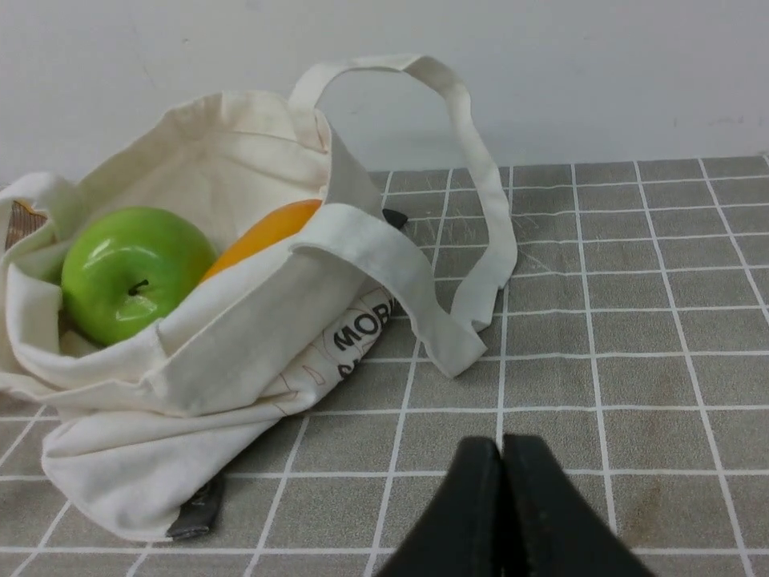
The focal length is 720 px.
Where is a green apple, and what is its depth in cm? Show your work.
Location: (131, 273)
Opposite edges: (69, 317), (188, 222)
Apparent size = √((188 - 69)² + (317 - 222)²) = 152 px
Actual size ≈ 7.7 cm
Distance from the camera = focal length · actual size / apparent size = 720 · 7.7 / 152 = 36.5 cm
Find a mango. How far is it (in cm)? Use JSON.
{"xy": [266, 233], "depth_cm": 37.7}
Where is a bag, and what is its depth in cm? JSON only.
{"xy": [213, 353], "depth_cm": 32.0}
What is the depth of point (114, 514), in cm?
30.1
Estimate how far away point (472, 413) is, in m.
0.35
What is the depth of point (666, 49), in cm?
52.8
